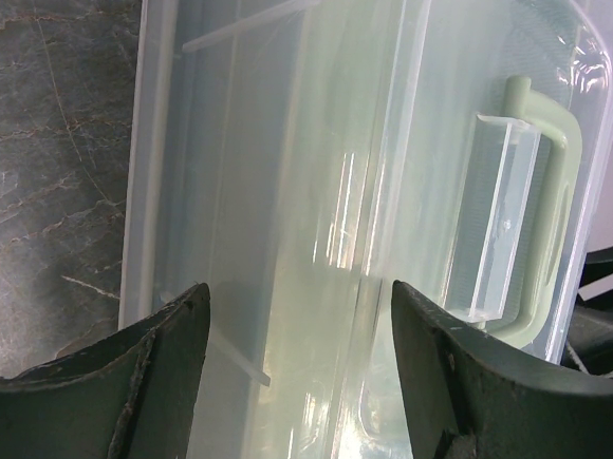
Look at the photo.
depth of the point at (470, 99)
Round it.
17 centimeters
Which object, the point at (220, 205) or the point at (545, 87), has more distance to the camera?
the point at (545, 87)
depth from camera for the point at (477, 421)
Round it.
7 centimeters
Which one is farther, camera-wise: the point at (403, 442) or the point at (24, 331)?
the point at (24, 331)
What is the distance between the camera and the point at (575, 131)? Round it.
19 centimeters
